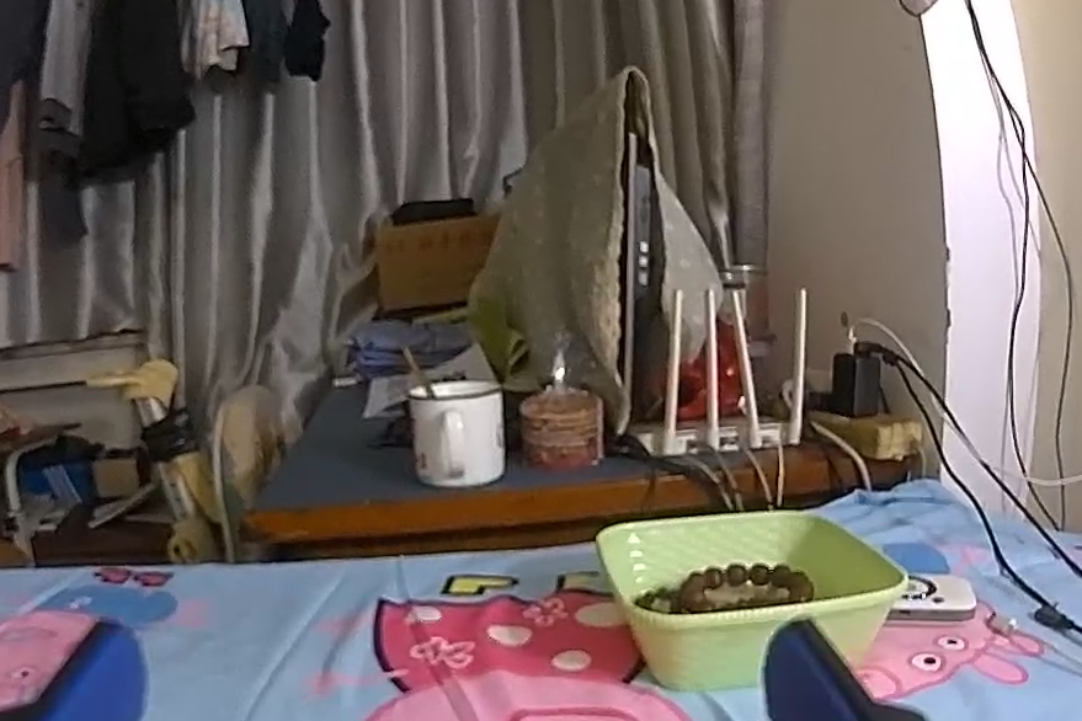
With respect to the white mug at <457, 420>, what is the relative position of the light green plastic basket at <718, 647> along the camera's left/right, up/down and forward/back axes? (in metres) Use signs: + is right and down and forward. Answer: [+0.134, +0.121, -0.305]
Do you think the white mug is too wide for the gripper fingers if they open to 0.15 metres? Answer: no
